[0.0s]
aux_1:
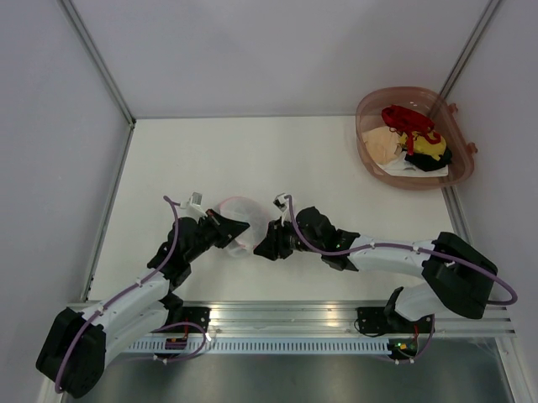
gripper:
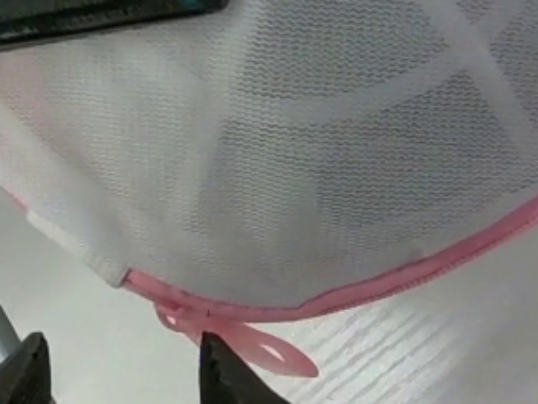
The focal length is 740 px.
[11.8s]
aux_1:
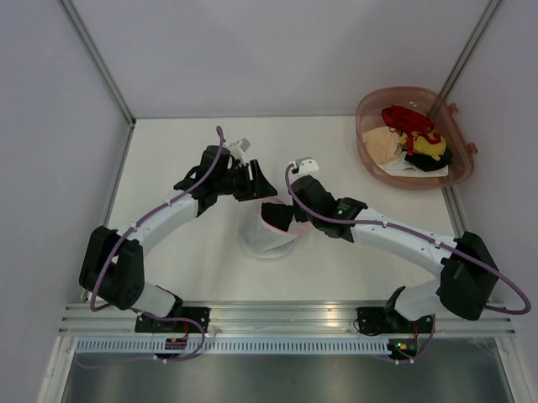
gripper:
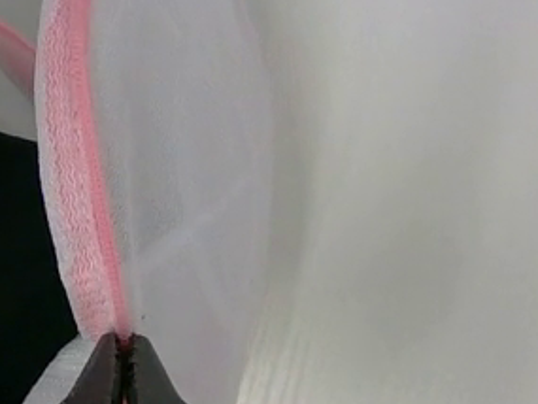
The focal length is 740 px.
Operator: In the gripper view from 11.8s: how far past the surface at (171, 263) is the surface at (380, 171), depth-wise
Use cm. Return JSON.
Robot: {"estimate_cm": 10.6}
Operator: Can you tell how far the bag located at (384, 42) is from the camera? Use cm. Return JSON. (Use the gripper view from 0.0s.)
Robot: {"estimate_cm": 12.9}
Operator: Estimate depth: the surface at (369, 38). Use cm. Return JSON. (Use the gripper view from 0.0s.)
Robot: {"estimate_cm": 12.8}
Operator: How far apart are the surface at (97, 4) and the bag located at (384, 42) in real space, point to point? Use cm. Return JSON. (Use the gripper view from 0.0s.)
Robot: {"estimate_cm": 4.8}
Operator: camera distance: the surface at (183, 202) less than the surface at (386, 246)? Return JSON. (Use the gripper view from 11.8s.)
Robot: {"estimate": true}
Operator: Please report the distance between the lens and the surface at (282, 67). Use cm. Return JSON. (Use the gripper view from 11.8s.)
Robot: {"estimate_cm": 29.3}
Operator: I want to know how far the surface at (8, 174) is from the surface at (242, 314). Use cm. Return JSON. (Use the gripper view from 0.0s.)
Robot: {"estimate_cm": 5.6}
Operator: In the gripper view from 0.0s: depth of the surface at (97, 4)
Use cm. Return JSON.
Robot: {"estimate_cm": 12.5}
